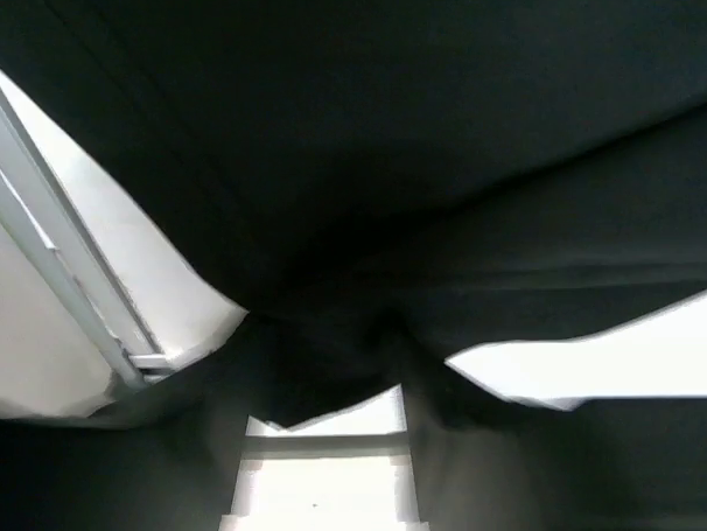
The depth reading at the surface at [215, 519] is 8 cm.
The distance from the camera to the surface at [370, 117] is 10 cm.
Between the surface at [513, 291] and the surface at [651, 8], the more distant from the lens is the surface at [513, 291].
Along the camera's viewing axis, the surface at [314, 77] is 9 cm out.
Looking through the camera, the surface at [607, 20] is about 8 cm away.
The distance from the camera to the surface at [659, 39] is 9 cm.
